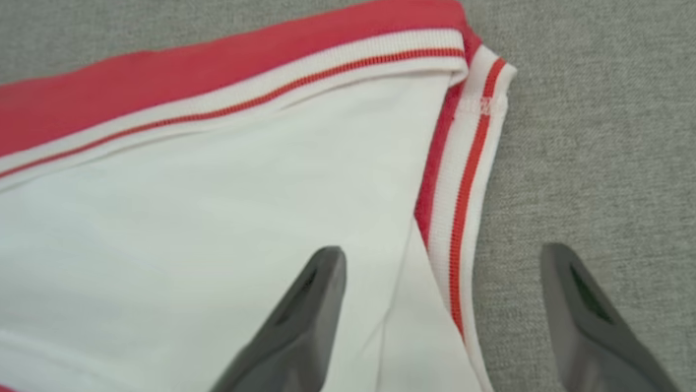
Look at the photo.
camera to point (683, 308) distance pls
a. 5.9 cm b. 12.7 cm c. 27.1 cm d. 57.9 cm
b.
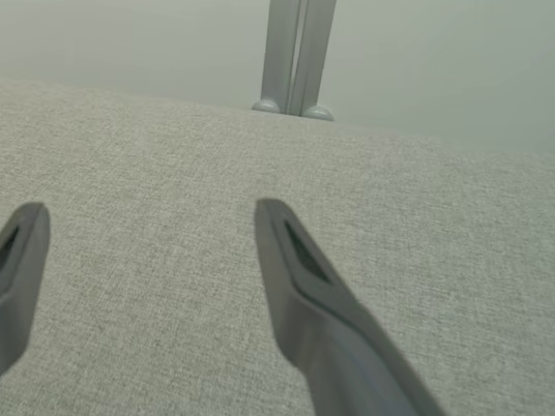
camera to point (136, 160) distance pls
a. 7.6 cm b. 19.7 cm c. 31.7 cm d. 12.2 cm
c.
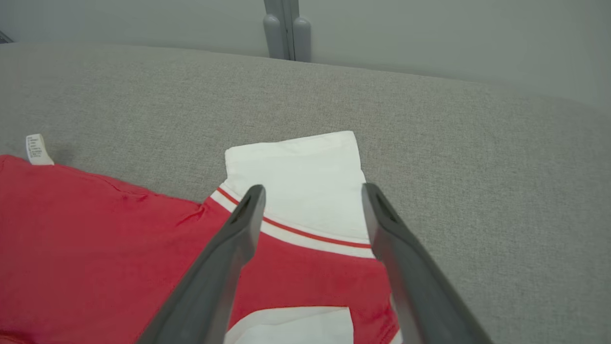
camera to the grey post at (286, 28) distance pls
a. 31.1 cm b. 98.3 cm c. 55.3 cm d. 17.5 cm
c.
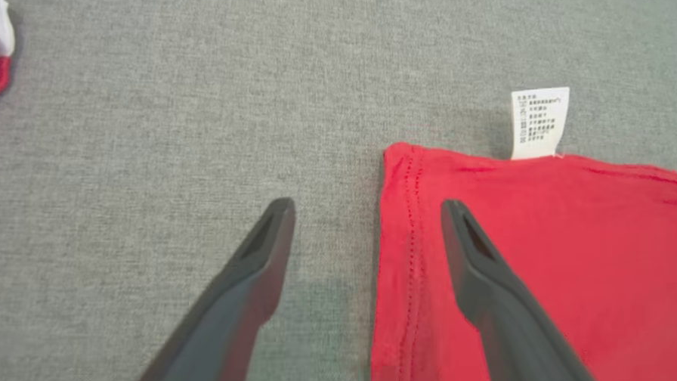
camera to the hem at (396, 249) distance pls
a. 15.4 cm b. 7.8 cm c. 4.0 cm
a.
